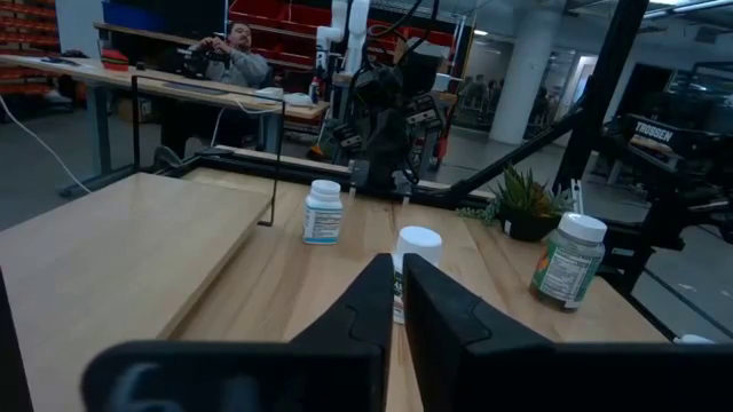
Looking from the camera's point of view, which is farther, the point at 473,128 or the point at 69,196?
the point at 473,128

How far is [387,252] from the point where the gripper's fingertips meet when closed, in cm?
42.8

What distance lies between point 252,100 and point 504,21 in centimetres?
357.4

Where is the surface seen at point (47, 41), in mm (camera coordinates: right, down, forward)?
(-2232, -1169, 2552)

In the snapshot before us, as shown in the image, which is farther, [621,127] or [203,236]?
[621,127]

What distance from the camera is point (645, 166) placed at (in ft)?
2.213

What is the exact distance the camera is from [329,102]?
255.6 cm

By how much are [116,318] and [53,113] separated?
4661 mm

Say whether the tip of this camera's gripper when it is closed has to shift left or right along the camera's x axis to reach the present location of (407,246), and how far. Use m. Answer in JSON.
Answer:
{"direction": "right", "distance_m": 0.027}

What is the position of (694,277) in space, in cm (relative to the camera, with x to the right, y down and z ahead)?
(232.6, 48.3, 262.0)

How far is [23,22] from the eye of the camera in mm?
2527

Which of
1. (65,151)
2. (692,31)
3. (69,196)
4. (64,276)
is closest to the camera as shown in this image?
(64,276)

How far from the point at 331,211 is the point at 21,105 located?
4.300 m

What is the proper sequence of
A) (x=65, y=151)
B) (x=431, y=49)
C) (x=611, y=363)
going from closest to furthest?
(x=611, y=363), (x=431, y=49), (x=65, y=151)

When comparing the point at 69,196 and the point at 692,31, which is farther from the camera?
the point at 692,31

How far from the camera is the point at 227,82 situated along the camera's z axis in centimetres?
288.9

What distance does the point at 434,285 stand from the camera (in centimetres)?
8.3

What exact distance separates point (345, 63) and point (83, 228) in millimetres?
2230

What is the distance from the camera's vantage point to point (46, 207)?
212.9 cm

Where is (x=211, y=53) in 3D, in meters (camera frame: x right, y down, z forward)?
(-1.195, -1.189, 2.792)

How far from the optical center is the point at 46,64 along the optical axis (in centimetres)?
206.1

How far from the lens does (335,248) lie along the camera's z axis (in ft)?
1.686

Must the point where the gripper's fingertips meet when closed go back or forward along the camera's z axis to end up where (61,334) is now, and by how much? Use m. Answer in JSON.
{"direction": "forward", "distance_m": 0.132}

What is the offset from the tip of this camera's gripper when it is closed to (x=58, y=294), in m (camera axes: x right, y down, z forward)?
(-0.241, 0.044, 0.164)

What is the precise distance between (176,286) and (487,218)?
575mm

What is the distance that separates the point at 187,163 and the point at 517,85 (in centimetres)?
461.3

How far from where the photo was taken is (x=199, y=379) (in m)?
0.035
